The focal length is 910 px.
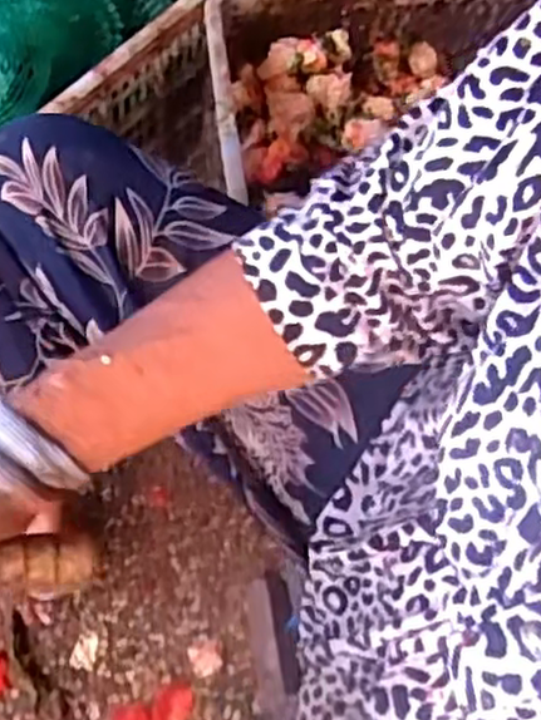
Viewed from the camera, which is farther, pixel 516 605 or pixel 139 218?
pixel 139 218

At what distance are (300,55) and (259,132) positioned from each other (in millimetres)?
87

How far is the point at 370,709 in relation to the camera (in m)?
0.463

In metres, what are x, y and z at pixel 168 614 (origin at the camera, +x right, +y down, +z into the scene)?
(-0.094, 0.224, 0.887)

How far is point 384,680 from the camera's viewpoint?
455 mm

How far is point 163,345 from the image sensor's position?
416 mm

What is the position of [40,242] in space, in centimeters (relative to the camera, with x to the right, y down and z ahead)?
(-14.0, -7.2, 54.7)

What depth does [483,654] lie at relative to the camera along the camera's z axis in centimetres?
33.1

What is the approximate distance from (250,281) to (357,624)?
198 millimetres

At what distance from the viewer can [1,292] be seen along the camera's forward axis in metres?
0.603

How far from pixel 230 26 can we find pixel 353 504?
0.543 meters

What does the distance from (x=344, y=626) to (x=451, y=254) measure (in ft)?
0.769

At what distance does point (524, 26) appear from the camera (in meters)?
0.314

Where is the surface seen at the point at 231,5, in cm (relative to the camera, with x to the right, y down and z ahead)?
(-3.8, -34.9, 85.0)

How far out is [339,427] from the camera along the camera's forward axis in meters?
0.549

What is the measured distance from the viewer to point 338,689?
49.0cm

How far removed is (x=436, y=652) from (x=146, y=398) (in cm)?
16.9

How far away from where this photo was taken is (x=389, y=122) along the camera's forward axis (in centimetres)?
87.3

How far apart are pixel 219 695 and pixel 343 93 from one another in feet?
1.845
